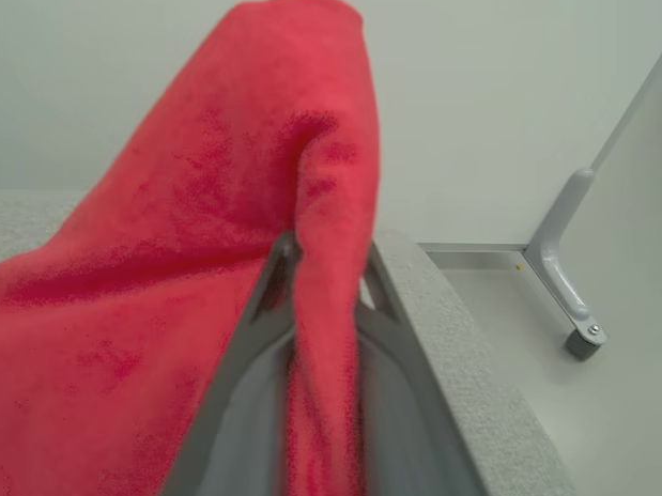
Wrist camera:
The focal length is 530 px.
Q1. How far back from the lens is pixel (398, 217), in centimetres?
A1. Somewhere near 83.6 centimetres.

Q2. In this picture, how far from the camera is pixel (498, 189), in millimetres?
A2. It's roughly 874 millimetres from the lens.

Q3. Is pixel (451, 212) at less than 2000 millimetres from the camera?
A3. yes

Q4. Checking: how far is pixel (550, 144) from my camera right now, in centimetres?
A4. About 84.4 centimetres from the camera.

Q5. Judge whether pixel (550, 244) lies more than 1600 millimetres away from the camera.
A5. no

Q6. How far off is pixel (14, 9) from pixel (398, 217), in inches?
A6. Roughly 22.7 inches in a straight line.

